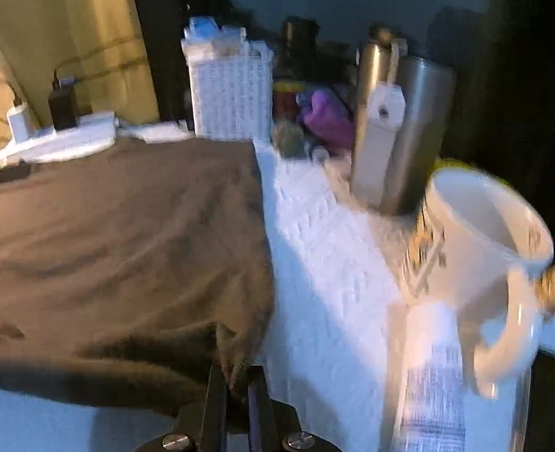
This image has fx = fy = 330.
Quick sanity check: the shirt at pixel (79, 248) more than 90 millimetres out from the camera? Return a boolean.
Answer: True
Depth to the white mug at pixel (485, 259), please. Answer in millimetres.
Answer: 159 millimetres
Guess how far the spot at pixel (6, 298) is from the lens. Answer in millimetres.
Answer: 173 millimetres
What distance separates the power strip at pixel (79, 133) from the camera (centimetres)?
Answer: 42.4 centimetres
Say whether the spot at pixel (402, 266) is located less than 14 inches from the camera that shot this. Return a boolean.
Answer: True
